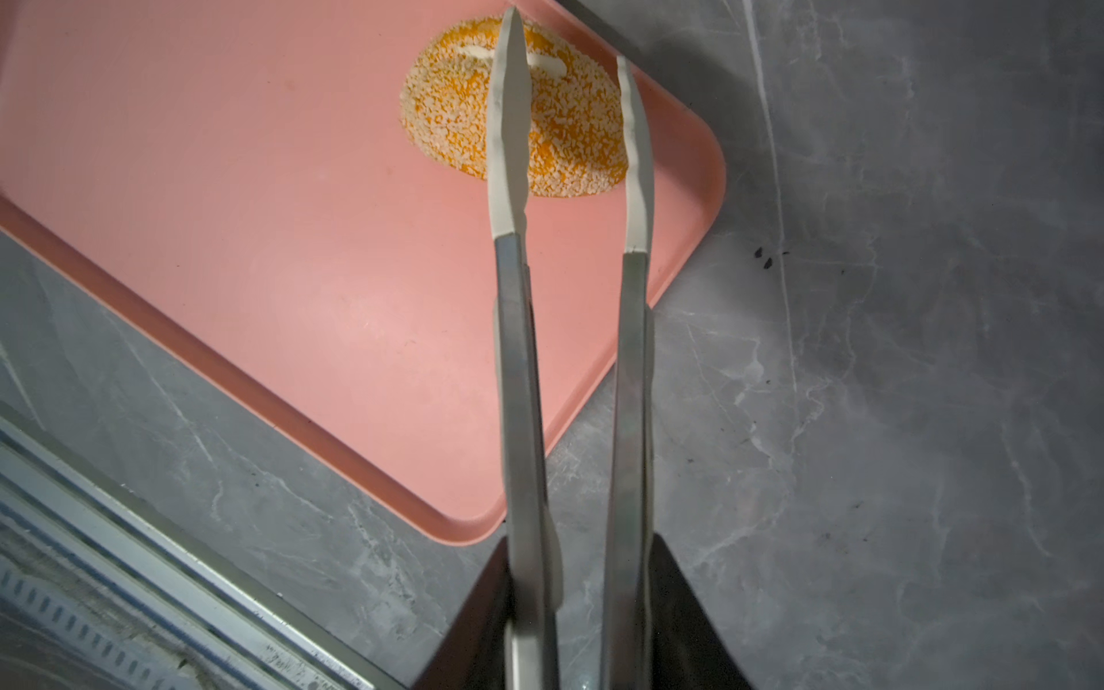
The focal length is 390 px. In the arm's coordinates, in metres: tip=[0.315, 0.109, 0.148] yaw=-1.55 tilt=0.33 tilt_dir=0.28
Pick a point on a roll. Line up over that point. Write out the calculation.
Roll: pixel (453, 120)
Where the gripper would land: (574, 555)
Gap right in the image ≈ -0.059 m
Gap up in the image ≈ 0.124 m
Image right, in the arm's axes = (cos(yaw), sin(yaw)) = (cos(-1.55), sin(-1.55)) = (0.021, -1.000)
Image up, in the arm's axes = (-sin(yaw), cos(yaw)) = (1.000, 0.021)
Move = gap right * image right + gap up * image up = -0.059 * (0.021, -1.000) + 0.124 * (1.000, 0.021) = (0.123, 0.062) m
Goal = tip + move = (0.315, 0.109) + (0.123, 0.062) = (0.438, 0.171) m
Length of the move = sqrt(0.123^2 + 0.062^2) = 0.138 m
Already lined up (within 0.02 m)? 0.138 >= 0.02, so no
